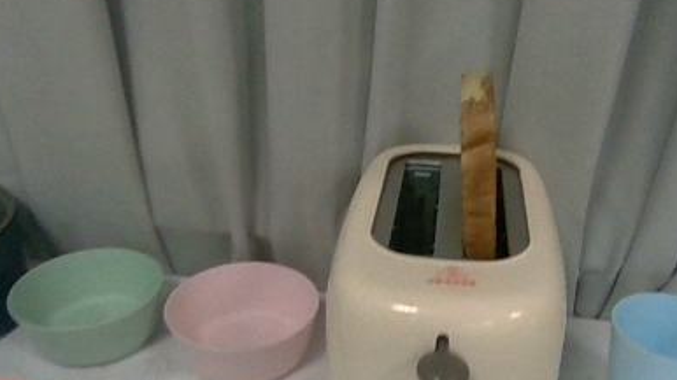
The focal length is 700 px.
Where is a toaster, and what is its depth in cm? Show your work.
Location: (444, 344)
Endpoints: (326, 335), (561, 338)
Apparent size = √((561 - 326)² + (338 - 335)²) = 235 px
Actual size ≈ 12.1 cm
Distance from the camera = focal length · actual size / apparent size = 700 · 12.1 / 235 = 36.0 cm
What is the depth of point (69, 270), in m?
0.584
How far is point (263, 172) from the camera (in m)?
0.553
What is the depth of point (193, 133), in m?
0.546
